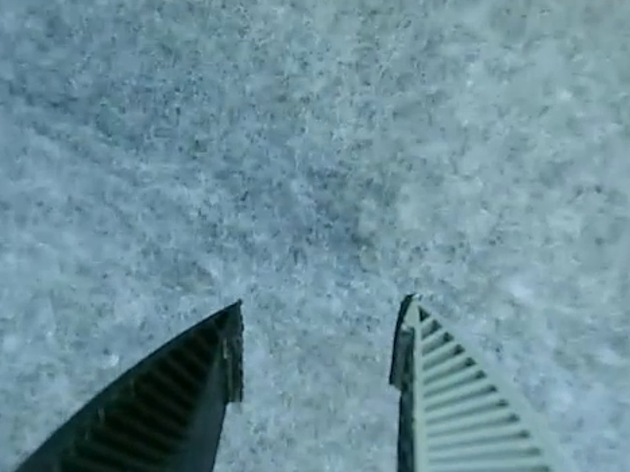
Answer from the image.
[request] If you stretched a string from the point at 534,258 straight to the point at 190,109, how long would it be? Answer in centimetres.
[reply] 8cm
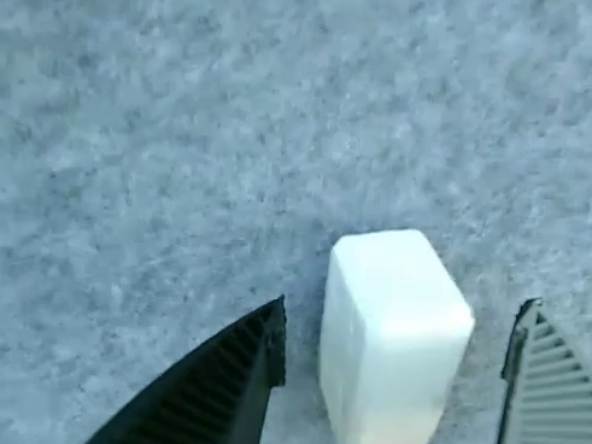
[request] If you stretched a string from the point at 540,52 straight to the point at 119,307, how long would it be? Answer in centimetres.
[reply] 10cm
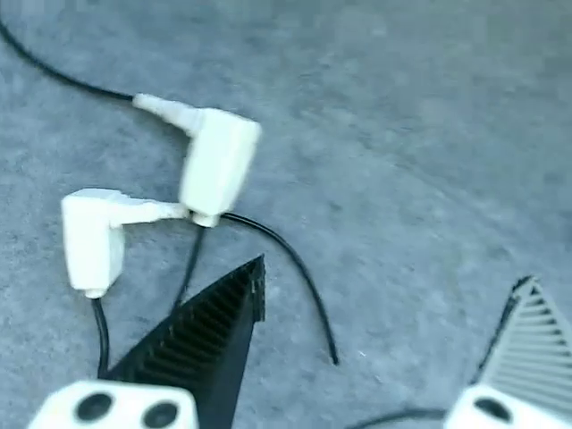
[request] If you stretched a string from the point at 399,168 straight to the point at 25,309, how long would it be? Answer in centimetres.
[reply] 23cm
